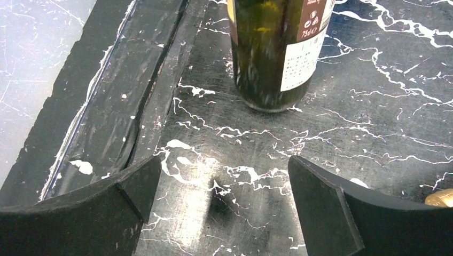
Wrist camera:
To put the greenish wine bottle at (277,26) on the opposite side of the gold cap at (439,199) in the camera's view, should it be moved left or right?
=> right
Looking at this photo, which side of the gold cap at (439,199) holds the greenish wine bottle at (277,26), right or left?
=> left
